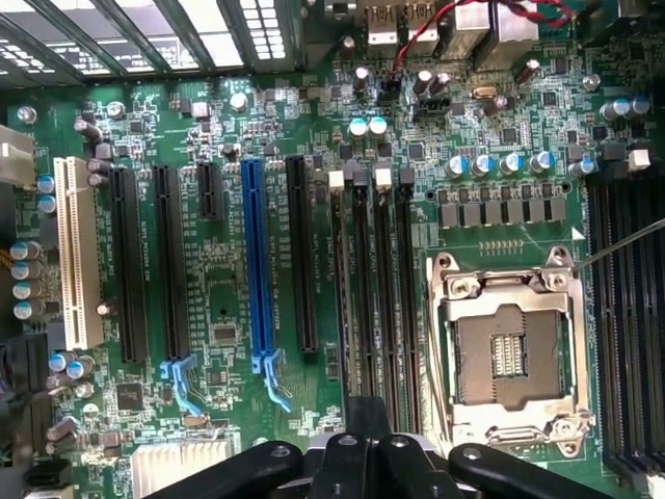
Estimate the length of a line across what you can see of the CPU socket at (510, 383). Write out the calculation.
Real span ≈ 8.3 cm
Edges: (506, 270), (513, 445)
Span in the image = √((513 − 506)² + (445 − 270)²) = 175 px
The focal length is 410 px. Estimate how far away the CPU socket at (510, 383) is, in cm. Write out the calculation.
Depth = focal length × real span ÷ span in the image = 410 × 8.3 ÷ 175 = 19.4 cm
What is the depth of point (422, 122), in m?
0.195
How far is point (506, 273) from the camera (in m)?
0.191
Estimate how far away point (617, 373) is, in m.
0.194
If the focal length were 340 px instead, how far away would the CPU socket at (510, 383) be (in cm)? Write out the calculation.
Depth = focal length × real span ÷ span in the image = 340 × 8.3 ÷ 175 = 16.1 cm
